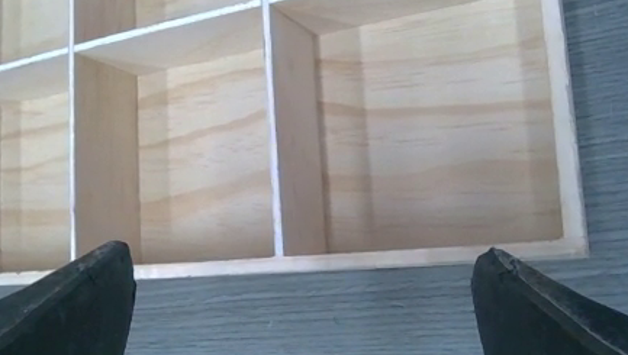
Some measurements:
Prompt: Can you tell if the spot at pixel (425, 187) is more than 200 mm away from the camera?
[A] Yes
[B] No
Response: A

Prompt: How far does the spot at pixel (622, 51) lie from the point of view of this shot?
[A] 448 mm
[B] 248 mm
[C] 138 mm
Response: B

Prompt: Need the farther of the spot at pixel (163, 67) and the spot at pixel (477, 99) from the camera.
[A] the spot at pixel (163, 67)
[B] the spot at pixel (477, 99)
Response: A

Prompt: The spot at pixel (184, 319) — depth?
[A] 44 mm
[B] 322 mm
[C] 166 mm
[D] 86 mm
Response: B

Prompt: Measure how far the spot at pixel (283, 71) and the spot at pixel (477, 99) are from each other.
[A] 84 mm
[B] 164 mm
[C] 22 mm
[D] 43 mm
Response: A

